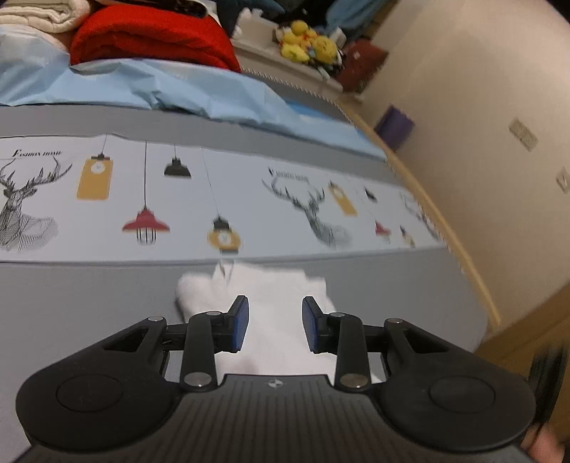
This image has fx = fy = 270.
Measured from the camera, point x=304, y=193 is 64.9 centimetres away.
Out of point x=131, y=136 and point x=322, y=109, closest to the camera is point x=131, y=136.
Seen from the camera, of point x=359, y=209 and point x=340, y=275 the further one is point x=359, y=209.
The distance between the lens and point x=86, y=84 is 48.9 centimetres.
